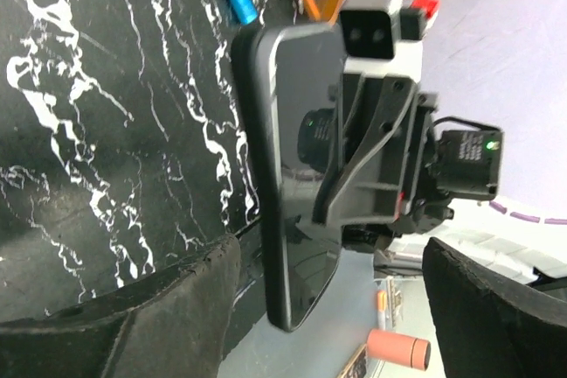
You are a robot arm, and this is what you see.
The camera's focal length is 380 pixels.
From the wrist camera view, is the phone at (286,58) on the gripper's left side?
yes
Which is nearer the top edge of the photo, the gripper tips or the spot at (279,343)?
the gripper tips
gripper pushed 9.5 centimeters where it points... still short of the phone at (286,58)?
no
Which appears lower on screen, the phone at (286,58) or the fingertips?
the fingertips
